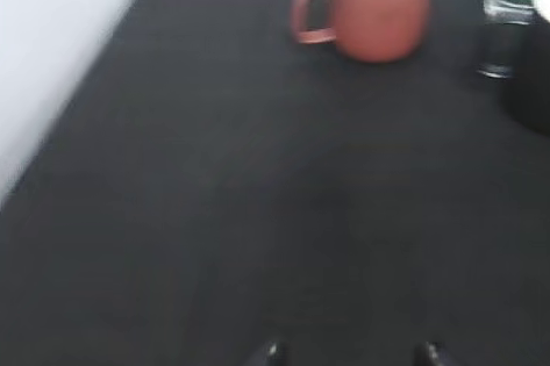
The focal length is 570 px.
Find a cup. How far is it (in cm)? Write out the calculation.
Location: (378, 5)
Edge pixels: (292, 16), (426, 16)
Size in the image = 426 - 292 = 134 px
Actual size ≈ 11.4 cm
Distance from the camera = focal length · actual size / size in the image = 570 · 11.4 / 134 = 48.5 cm
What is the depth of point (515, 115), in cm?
45.3
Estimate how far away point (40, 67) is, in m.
0.466
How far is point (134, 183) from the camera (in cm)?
39.4
